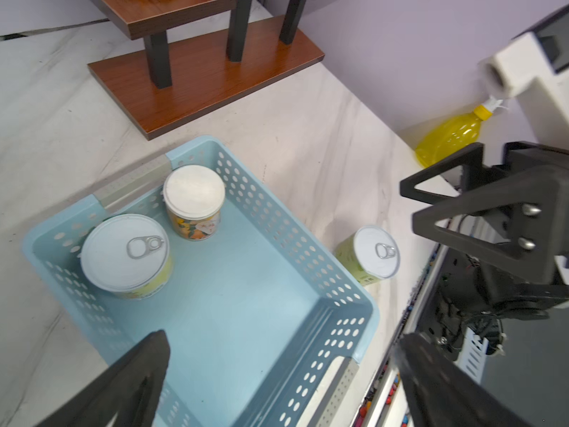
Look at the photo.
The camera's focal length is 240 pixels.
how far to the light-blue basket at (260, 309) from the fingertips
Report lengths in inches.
9.2
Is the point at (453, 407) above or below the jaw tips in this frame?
below
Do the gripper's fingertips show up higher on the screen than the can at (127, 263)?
no
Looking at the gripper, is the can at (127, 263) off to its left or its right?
left
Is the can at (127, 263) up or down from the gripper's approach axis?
down
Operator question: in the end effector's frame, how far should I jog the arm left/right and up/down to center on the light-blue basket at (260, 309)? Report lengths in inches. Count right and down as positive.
-1.4, 6.4
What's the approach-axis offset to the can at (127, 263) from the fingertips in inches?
5.0
